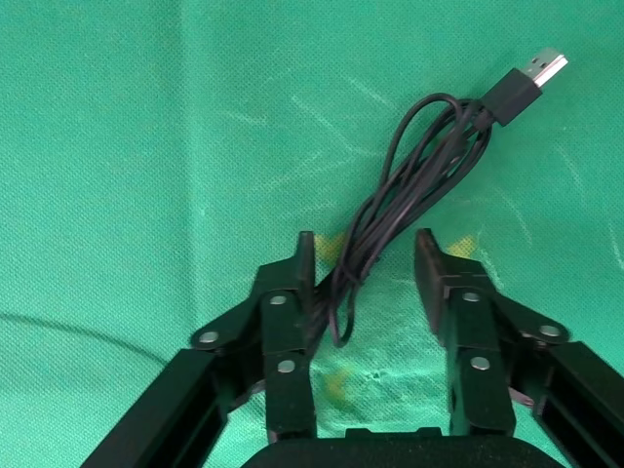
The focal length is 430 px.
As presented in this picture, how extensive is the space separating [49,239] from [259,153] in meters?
0.084

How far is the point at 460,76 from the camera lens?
0.520 feet

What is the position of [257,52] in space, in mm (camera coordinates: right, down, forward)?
(-19, -66, 156)

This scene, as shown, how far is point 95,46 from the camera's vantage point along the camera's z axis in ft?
0.510

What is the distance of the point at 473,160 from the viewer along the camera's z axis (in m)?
0.155

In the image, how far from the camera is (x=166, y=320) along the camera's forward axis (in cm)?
16.7

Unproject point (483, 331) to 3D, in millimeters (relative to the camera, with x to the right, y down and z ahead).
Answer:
(44, 25, 105)

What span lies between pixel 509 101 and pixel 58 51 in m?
0.159

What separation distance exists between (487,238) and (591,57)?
0.082 metres

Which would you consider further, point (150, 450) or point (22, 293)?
point (22, 293)

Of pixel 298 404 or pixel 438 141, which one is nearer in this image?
pixel 298 404

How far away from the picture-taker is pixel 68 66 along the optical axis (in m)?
0.156

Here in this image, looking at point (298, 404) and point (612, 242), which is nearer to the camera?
point (298, 404)

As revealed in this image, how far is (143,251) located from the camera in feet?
0.537

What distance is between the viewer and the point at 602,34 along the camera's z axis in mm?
158

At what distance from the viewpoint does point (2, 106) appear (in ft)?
0.516

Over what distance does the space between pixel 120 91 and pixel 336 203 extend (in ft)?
0.288

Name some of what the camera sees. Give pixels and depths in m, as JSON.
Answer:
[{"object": "USB plug", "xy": [528, 82], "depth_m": 0.141}]
